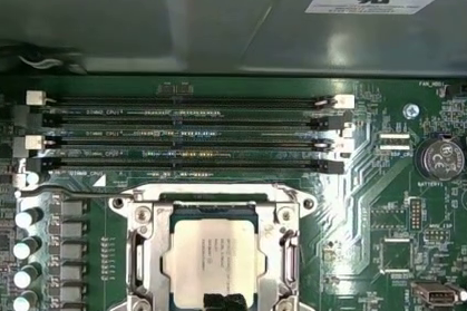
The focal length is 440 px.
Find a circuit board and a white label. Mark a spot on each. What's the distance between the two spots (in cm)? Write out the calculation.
Circuit board: at (390, 226), depth ≈ 22.0 cm
White label: at (326, 3), depth ≈ 11.6 cm
Offset across the image ≈ 10.2 cm
Depth offset = 22.0 - 11.6 = 10.4 cm
Distance = √(offset across the image² + depth offset²) = √(10.2² + 10.4²) = 14.6 cm
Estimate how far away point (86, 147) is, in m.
0.22
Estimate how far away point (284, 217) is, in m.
0.21
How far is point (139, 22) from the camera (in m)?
0.14
